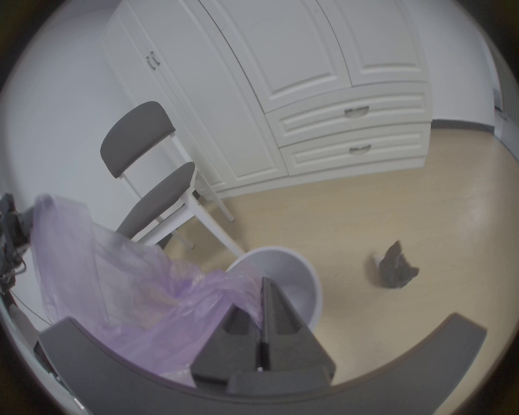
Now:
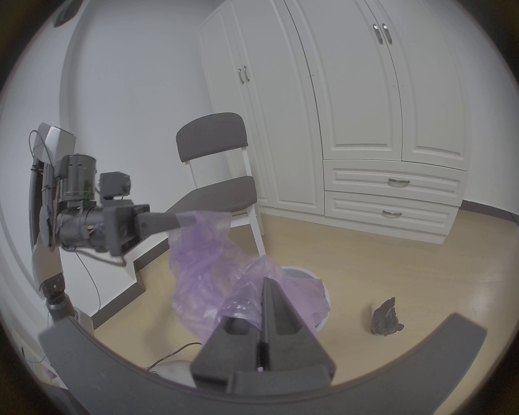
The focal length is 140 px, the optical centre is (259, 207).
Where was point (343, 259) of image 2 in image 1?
[324, 214]
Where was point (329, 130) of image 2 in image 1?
[260, 79]
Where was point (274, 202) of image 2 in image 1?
[233, 180]
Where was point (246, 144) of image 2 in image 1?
[173, 129]
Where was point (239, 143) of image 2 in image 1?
[165, 131]
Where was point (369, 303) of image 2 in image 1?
[369, 254]
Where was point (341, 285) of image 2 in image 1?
[331, 244]
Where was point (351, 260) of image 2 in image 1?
[333, 212]
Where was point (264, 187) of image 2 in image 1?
[216, 169]
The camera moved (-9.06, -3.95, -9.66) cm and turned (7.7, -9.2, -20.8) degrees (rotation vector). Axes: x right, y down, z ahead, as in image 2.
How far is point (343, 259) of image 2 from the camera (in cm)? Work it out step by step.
In image 1: (324, 214)
Lens distortion: too large to triangulate
Estimated depth ≈ 62.9 cm
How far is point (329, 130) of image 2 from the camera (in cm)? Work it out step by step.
In image 1: (260, 79)
Lens distortion: too large to triangulate
Estimated depth ≈ 60.3 cm
